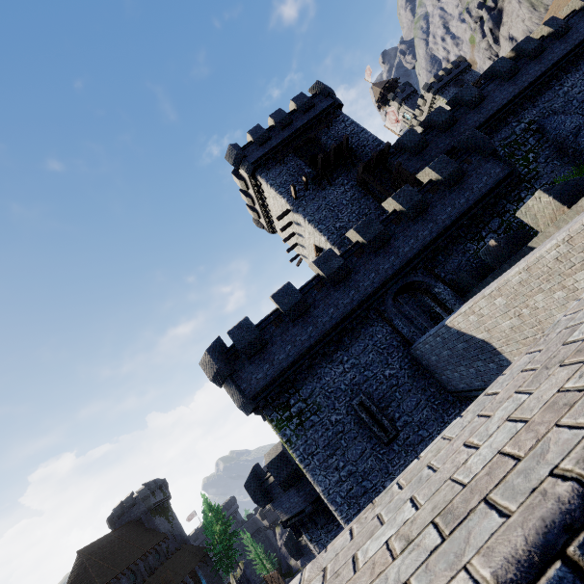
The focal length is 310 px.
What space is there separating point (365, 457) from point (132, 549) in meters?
48.7

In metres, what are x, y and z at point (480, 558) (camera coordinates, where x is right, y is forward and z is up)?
(0.40, 0.65, -0.56)

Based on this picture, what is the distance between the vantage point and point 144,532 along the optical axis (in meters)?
48.6

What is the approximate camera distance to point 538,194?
9374 mm

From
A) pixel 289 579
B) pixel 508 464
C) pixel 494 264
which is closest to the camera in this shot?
pixel 508 464

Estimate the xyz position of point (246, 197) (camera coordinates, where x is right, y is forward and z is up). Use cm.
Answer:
(-461, 3140, 968)

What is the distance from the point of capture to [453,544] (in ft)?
2.46

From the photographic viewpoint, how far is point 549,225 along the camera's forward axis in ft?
31.9

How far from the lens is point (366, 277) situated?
664 inches

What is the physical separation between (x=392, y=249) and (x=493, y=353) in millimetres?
9236

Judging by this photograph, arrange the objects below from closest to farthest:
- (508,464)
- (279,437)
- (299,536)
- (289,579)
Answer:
(508,464) → (279,437) → (299,536) → (289,579)

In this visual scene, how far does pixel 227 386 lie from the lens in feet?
52.5

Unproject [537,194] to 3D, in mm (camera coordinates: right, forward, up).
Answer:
(7498, 9397, 2996)

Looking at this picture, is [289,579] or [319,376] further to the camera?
[289,579]

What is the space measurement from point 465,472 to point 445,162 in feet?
68.2

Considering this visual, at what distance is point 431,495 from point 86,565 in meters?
56.3

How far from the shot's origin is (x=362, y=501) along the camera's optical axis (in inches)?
543

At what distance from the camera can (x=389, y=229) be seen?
696 inches

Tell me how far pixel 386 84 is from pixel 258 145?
66814 millimetres

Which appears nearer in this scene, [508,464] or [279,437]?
[508,464]

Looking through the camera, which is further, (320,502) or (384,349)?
(320,502)

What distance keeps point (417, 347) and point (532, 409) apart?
14006 mm

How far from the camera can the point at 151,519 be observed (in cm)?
5075
